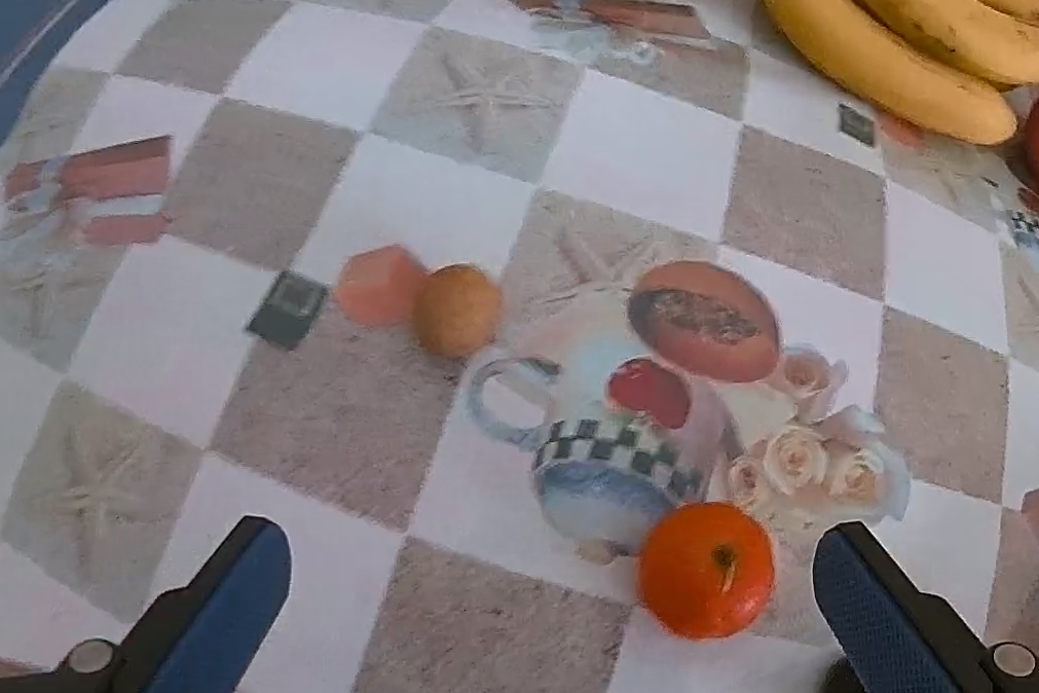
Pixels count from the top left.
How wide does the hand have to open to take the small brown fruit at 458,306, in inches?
Around 0.9 in
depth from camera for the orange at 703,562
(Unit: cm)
Around 14.6 cm
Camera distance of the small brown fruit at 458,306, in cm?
Around 17.4 cm
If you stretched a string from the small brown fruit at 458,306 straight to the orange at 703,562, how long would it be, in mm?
Around 94 mm
